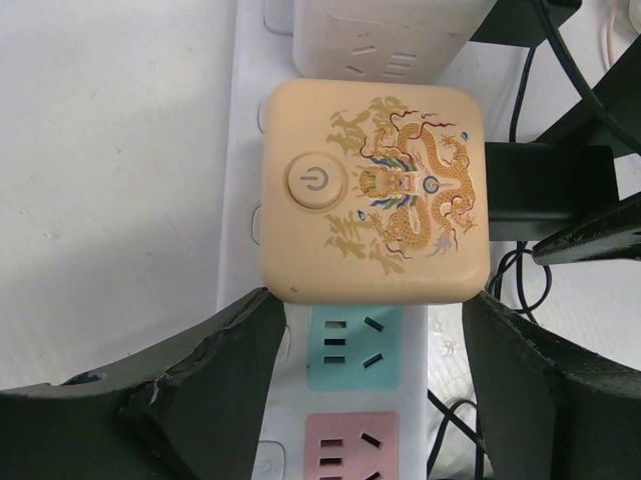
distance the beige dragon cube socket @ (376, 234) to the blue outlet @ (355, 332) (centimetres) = 6.2
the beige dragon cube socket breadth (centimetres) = 5.7
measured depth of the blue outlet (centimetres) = 16.0
